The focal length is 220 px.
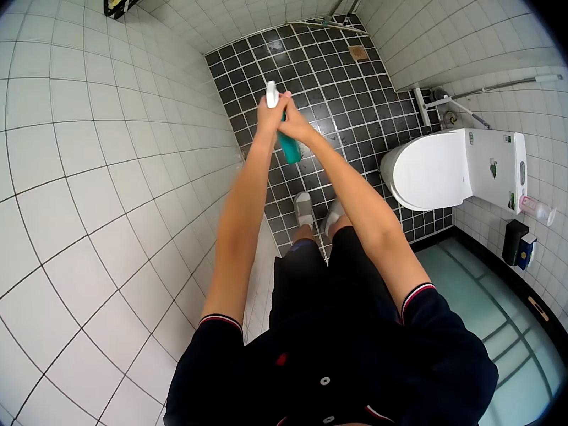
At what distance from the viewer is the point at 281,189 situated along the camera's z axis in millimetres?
1358

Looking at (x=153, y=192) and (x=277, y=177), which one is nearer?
(x=153, y=192)

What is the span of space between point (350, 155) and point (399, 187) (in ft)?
1.502

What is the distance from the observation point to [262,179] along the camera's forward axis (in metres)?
0.424

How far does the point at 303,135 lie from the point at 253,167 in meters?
0.126

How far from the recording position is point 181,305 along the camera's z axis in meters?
0.393

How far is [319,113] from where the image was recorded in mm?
1178

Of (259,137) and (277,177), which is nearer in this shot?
(259,137)

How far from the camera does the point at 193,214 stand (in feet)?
1.863

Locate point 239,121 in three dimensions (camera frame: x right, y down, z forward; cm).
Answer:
(-27.5, -58.3, 128.3)

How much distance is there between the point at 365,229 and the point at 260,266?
0.706 meters

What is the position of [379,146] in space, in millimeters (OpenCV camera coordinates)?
(601, -414, 1235)

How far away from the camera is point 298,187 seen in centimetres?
134.5

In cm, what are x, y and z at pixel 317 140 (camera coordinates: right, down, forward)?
(6.9, -14.6, 42.2)

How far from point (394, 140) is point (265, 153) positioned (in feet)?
3.699

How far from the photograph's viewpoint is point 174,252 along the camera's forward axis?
0.442 meters

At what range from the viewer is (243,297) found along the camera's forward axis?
0.321m

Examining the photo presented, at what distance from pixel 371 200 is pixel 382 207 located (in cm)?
2.2

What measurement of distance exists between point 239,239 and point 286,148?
1.031 feet

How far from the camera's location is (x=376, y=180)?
1313mm
